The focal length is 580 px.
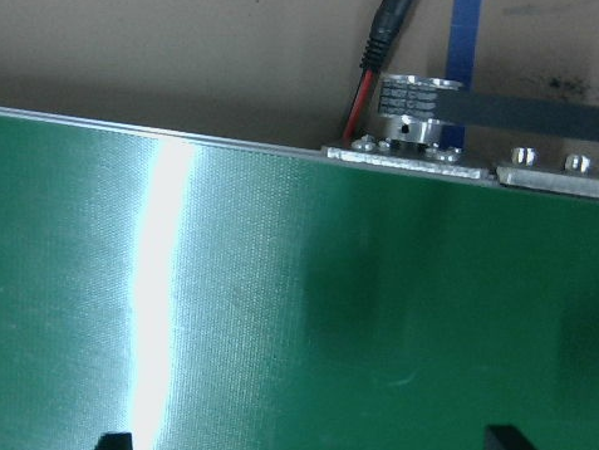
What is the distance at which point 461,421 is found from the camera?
0.184 meters

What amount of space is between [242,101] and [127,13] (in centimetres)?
6.5

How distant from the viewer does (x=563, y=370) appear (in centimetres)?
17.5

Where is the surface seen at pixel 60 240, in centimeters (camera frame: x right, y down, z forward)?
(-8.5, 0.6, 20.3)

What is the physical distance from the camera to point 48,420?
0.709ft

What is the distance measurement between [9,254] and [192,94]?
10.0cm

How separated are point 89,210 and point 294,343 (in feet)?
0.277

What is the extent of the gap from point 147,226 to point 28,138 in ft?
0.176

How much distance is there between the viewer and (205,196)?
0.189 metres

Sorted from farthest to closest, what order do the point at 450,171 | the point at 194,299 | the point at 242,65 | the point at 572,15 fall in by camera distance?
the point at 242,65
the point at 572,15
the point at 194,299
the point at 450,171

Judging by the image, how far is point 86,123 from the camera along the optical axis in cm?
19.5

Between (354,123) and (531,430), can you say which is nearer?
(531,430)

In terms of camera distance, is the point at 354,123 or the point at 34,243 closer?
the point at 34,243

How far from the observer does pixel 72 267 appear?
204 mm

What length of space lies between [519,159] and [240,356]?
0.108 metres

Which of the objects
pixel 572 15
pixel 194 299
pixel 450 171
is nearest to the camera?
pixel 450 171

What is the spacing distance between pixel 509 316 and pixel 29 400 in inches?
6.88

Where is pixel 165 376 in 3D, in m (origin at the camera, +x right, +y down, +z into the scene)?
(-0.047, 0.054, 0.203)

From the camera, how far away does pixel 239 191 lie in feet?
0.611

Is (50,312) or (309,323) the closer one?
(309,323)

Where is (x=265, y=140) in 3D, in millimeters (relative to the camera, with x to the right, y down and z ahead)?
(-15, -36, 249)

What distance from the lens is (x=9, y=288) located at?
0.693 feet

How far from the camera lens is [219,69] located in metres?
0.247
